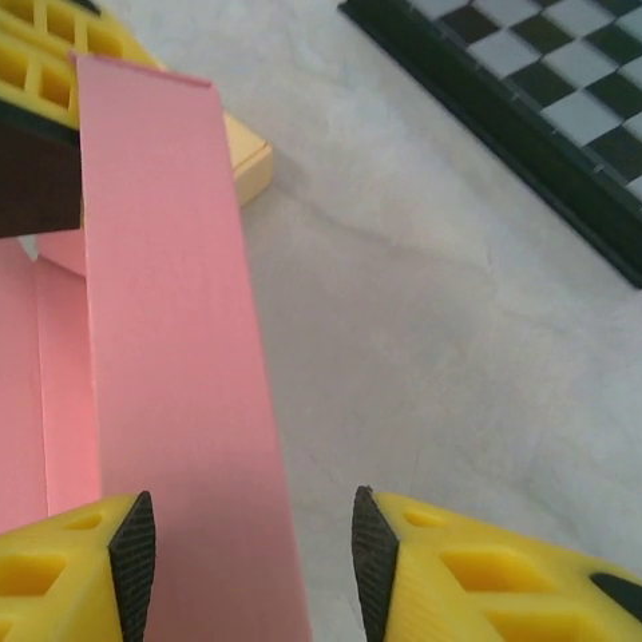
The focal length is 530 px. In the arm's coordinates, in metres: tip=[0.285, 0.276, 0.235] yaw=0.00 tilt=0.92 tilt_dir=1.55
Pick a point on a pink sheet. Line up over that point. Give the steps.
Pink sheet: at (185, 408)
Where the gripper would land: (252, 526)
Offset right in the picture ≈ -0.013 m
Offset up in the picture ≈ 0.022 m
Picture right, in the arm's axes = (cos(yaw), sin(yaw)) = (cos(0.00), sin(0.00)) = (1.000, 0.000)
Picture up, in the arm's axes = (-sin(yaw), cos(yaw)) = (0.000, 1.000)
Move = offset right · picture right + offset up · picture up = -0.013 · (1.000, 0.000) + 0.022 · (0.000, 1.000) = (-0.013, 0.022) m
Target = tip + move = (0.285, 0.276) + (-0.013, 0.022) = (0.272, 0.298) m
Distance to move = √((-0.013)² + 0.022²) = 0.026 m
Lined up before the move (within 0.02 m)? 0.026 ≥ 0.02, so no
